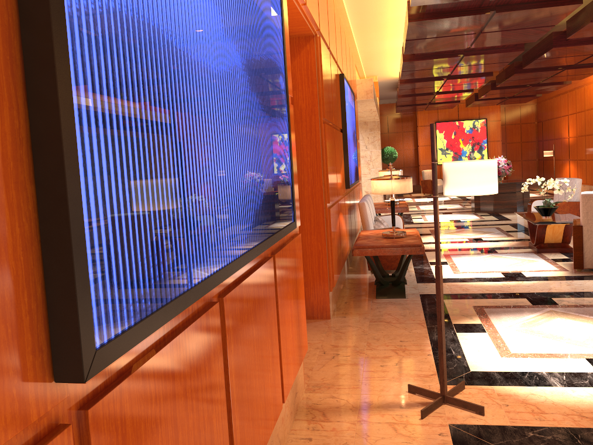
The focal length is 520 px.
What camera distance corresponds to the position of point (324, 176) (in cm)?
481

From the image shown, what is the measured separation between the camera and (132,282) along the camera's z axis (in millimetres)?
1046

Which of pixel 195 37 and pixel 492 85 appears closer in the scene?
pixel 195 37

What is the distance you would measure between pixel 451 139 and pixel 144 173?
68.7 ft

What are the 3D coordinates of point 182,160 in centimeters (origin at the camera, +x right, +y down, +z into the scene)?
(-29, -16, 131)

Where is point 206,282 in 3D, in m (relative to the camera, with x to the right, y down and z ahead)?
(-0.25, 0.16, 1.44)

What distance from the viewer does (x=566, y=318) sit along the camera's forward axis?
4523 mm

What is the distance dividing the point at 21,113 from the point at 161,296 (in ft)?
1.67

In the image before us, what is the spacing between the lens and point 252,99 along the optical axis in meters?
2.03

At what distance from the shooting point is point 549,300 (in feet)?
16.8

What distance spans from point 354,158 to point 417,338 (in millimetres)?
3935

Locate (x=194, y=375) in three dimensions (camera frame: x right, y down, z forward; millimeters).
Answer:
(-288, 430, 1482)

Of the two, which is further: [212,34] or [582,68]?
[582,68]

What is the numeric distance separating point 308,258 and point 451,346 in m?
1.51

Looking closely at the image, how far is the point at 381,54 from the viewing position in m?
13.2

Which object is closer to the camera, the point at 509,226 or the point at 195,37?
the point at 195,37

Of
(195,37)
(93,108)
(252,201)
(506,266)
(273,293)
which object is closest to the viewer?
(93,108)

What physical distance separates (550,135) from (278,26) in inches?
818

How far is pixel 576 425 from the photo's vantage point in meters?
2.79

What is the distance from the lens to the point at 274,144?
2381 mm

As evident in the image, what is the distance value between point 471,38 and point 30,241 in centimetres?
839

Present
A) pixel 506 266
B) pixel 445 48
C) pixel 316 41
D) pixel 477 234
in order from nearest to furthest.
pixel 316 41, pixel 506 266, pixel 445 48, pixel 477 234

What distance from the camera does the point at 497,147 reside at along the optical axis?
2050cm
